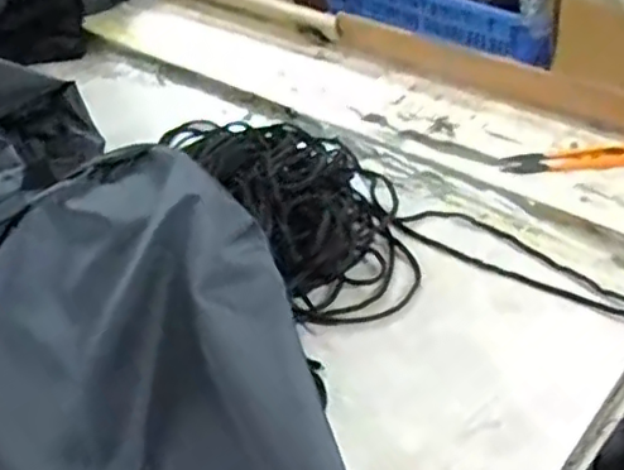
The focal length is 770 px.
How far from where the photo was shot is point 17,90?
2.049 ft

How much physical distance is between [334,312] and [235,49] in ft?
1.10

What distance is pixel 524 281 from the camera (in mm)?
498

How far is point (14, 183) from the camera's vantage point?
1.685 ft

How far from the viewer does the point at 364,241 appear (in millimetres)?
534

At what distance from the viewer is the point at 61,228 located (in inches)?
18.35

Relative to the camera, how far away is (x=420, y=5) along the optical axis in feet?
5.36

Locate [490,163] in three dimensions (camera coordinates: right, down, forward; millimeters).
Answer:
(135, -54, 576)

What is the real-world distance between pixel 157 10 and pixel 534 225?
19.04 inches

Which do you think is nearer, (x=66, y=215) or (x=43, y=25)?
(x=66, y=215)

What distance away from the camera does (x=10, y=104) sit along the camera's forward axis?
0.62m

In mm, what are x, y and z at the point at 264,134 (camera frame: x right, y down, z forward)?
(-37, -78, 597)

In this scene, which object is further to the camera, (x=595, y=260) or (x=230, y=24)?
(x=230, y=24)

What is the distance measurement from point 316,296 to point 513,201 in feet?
0.54

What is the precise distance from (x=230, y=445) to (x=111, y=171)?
240mm

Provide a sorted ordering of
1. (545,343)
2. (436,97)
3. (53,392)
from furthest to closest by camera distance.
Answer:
(436,97), (545,343), (53,392)

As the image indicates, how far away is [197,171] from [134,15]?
41.5 cm

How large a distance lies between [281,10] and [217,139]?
23.1 cm

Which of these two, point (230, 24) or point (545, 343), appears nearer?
point (545, 343)

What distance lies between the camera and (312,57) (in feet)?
2.36

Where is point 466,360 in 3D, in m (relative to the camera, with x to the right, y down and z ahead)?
(0.094, 0.076, 0.460)

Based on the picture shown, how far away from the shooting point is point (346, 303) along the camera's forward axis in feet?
1.63

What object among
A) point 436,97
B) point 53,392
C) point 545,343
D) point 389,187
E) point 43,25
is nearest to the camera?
point 53,392
